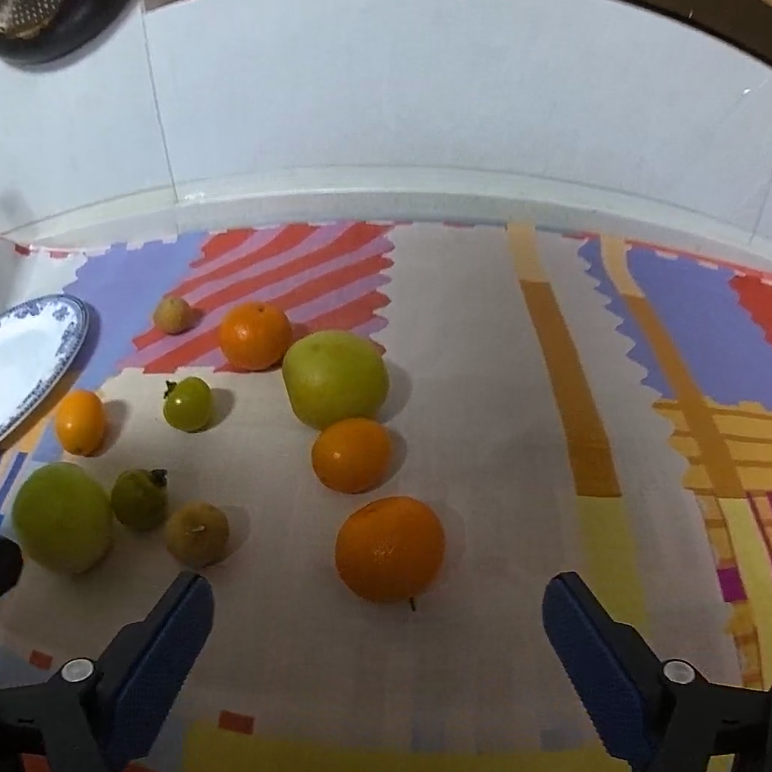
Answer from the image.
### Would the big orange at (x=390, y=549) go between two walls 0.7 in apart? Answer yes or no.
No

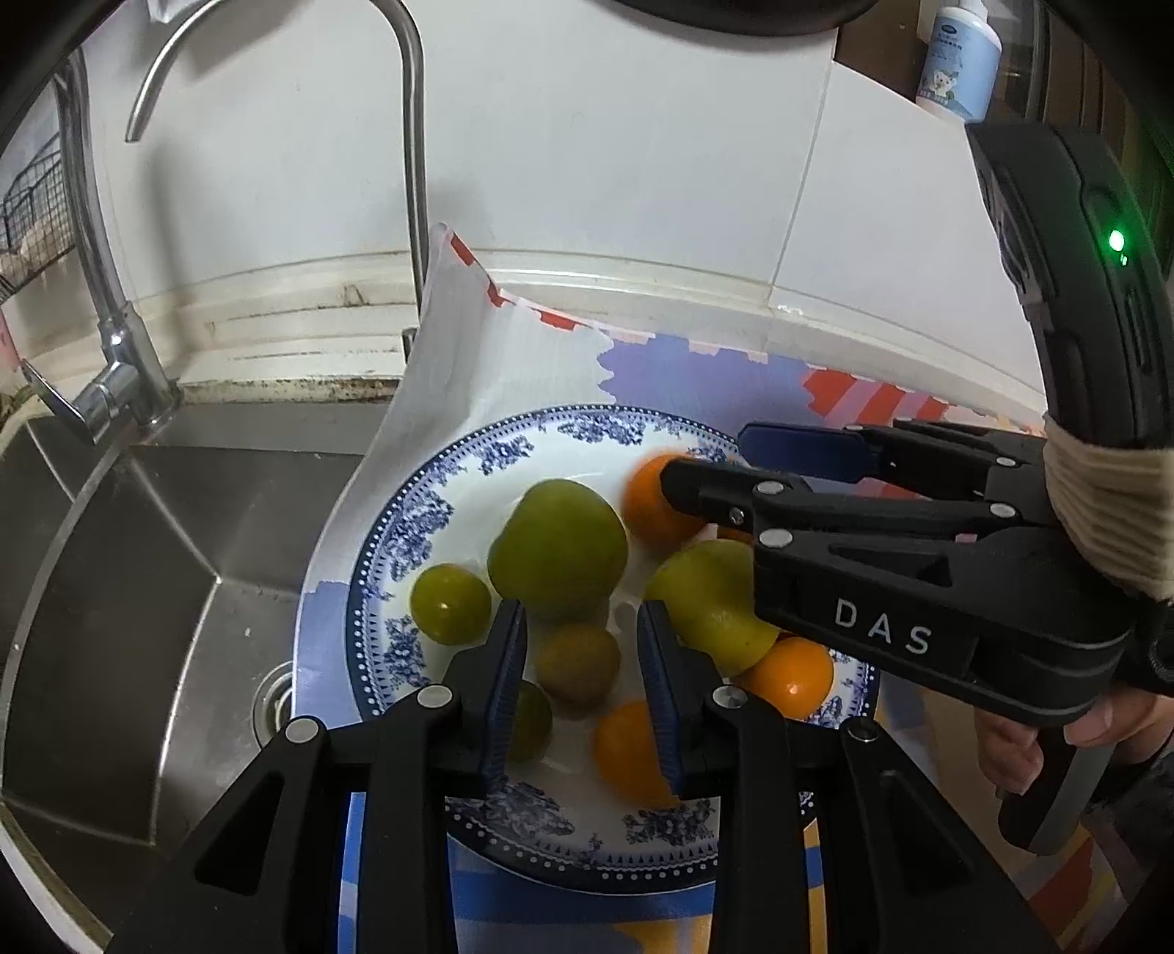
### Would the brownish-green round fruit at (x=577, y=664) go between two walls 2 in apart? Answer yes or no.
Yes

